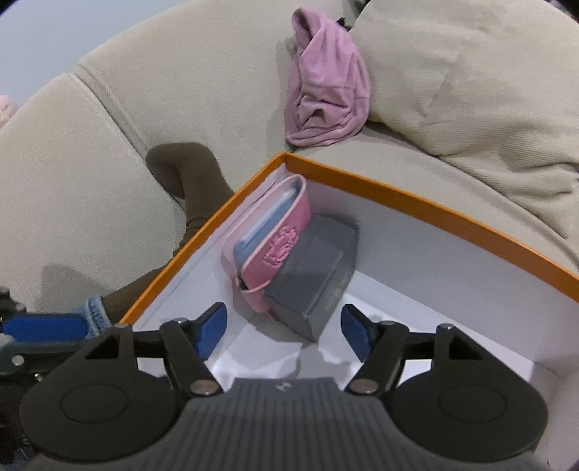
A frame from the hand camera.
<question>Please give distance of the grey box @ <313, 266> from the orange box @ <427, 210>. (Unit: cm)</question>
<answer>About 7.3 cm apart.</answer>
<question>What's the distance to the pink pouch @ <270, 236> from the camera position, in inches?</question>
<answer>Approximately 6.3 in.</answer>
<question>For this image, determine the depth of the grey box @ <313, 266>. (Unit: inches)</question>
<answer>The camera is 6.3 in from the grey box @ <313, 266>.</answer>
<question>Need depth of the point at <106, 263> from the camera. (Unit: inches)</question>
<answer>10.4 in or so.</answer>
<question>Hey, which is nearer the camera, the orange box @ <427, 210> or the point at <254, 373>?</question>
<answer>The orange box @ <427, 210>.</answer>
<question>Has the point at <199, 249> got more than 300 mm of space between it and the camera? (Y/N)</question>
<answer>N</answer>
